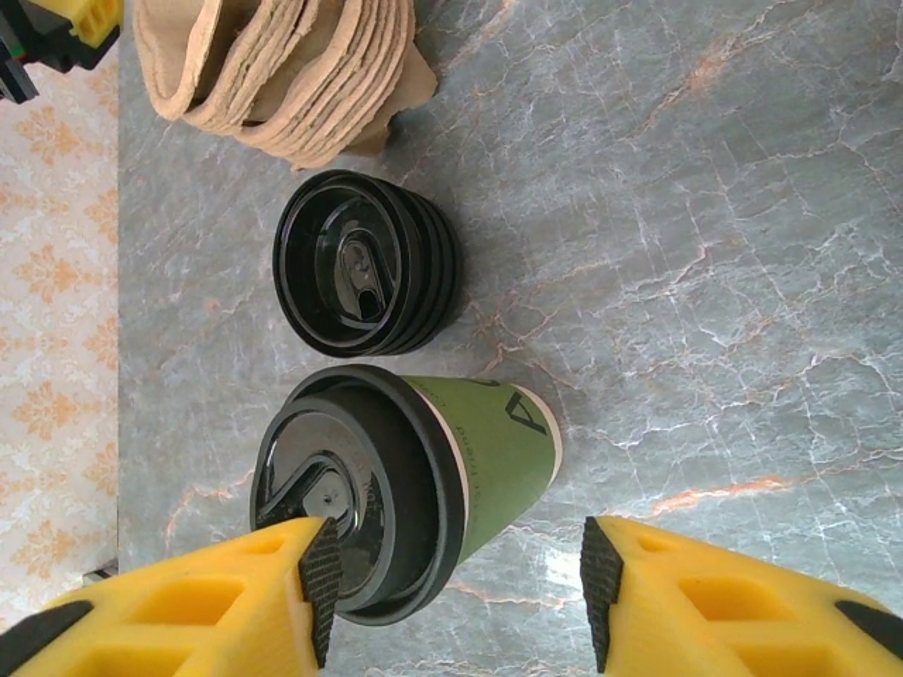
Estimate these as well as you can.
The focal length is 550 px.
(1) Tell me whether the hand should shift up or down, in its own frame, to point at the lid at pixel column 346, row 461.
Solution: Down
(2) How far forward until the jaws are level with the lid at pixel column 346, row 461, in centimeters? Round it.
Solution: ~7cm
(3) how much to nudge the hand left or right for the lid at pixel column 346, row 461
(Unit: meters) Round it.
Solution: Left 0.04m
